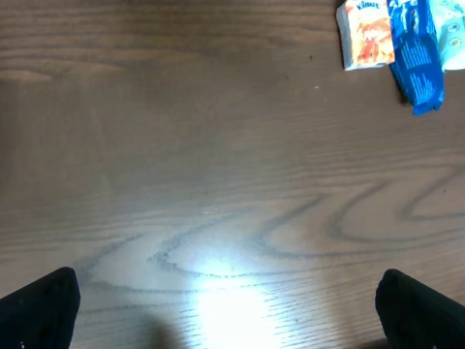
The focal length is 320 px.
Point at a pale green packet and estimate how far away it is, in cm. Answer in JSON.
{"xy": [461, 15], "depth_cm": 37.8}
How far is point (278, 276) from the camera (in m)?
0.378
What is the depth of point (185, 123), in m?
0.353
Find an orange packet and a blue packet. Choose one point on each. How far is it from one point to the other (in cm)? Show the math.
Orange packet: at (362, 15), depth ≈ 35.2 cm
Blue packet: at (416, 67), depth ≈ 36.7 cm
Difference across the image ≈ 8.7 cm
Depth difference = 36.7 - 35.2 = 1.5 cm
Distance = √(difference across the image² + depth difference²) = √(8.7² + 1.5²) = 8.8 cm
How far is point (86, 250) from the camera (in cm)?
34.2
